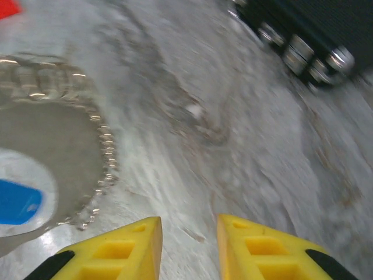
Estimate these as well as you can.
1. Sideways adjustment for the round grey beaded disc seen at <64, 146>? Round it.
Something like 15 centimeters to the left.
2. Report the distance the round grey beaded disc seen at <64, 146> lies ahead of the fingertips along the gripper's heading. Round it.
17 centimeters along the approach axis.
